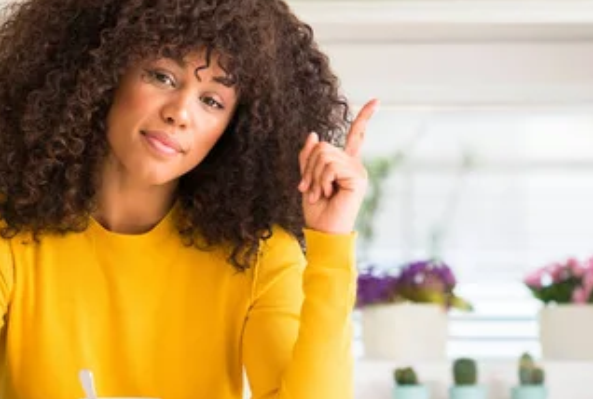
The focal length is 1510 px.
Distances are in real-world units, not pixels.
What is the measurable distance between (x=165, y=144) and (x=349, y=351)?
1.11 ft

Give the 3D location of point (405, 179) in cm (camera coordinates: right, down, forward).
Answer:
(25, -5, 348)

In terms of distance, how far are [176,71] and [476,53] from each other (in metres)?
1.47

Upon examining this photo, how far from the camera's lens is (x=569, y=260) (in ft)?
10.9

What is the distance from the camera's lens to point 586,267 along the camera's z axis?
131 inches

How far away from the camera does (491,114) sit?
346 centimetres

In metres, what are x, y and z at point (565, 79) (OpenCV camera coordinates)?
(0.58, -0.26, 3.23)

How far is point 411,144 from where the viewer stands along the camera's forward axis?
11.4 feet

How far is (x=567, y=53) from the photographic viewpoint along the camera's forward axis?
322cm

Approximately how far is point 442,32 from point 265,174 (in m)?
1.19

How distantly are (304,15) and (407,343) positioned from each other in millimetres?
773

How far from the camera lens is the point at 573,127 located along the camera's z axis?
346cm

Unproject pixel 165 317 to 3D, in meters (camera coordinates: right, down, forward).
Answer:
(-0.16, 0.15, 1.90)

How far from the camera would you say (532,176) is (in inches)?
137

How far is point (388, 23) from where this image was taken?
300 cm

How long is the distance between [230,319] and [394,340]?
4.63ft

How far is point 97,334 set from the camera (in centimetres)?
189

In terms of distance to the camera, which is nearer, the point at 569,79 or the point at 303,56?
the point at 303,56

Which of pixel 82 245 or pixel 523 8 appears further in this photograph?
pixel 523 8

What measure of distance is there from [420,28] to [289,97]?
1.10m

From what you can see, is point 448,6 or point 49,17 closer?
point 49,17
